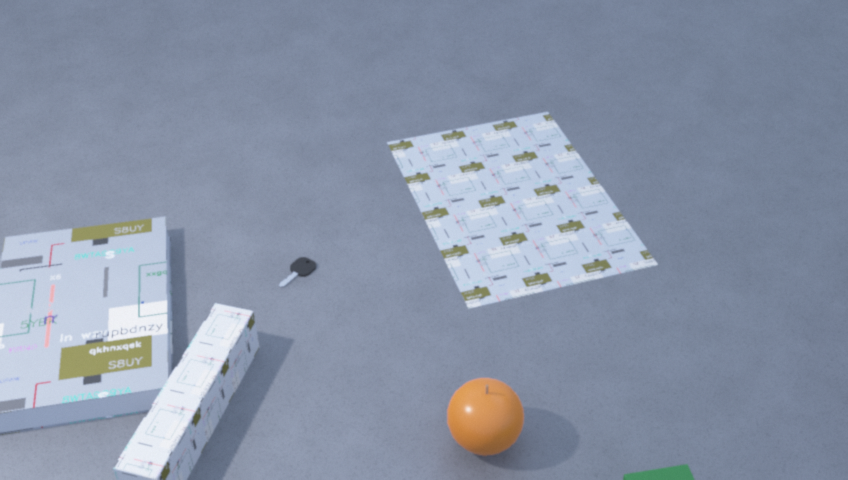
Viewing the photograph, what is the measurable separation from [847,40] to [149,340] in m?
1.024

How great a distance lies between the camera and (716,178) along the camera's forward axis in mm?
1177

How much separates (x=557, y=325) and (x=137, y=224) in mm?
451

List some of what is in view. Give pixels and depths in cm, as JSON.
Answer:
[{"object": "key", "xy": [299, 269], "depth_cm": 106.1}, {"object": "box", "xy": [192, 399], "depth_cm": 87.0}]

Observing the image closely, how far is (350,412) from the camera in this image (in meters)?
0.923

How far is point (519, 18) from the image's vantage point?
4.786ft

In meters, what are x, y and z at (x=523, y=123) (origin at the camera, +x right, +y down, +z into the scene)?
(0.123, -0.144, 1.262)

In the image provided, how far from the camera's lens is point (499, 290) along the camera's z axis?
3.414 feet

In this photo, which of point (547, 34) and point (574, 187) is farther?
point (547, 34)

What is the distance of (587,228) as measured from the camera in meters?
1.112

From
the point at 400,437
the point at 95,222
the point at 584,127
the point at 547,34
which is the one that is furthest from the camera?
the point at 547,34

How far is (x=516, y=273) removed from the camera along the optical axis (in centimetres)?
105.9

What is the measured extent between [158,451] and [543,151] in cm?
59.7

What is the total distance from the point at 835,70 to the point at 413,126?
0.570 metres

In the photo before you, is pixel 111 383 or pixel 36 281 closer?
pixel 111 383

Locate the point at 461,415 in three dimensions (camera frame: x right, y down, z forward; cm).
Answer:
(3.1, 14.7, 85.6)

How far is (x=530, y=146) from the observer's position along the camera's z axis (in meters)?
1.226

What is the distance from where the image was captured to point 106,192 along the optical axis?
116.5 cm
